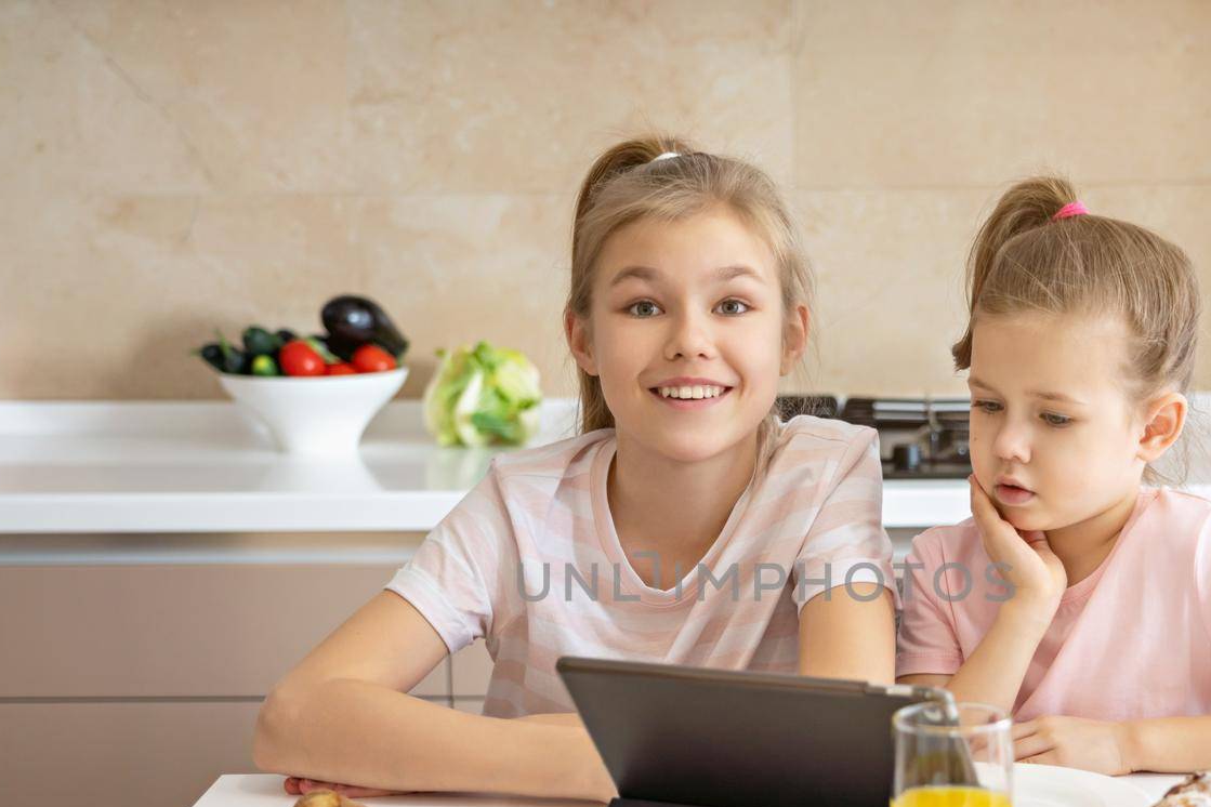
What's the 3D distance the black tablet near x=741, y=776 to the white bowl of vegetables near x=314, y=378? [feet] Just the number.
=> 5.8
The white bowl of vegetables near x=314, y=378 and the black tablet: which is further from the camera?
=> white bowl of vegetables
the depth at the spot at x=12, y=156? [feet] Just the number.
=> 12.0
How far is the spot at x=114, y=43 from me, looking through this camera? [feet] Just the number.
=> 11.9
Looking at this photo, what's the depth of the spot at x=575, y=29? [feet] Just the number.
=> 11.9
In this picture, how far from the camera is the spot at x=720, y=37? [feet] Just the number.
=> 11.8
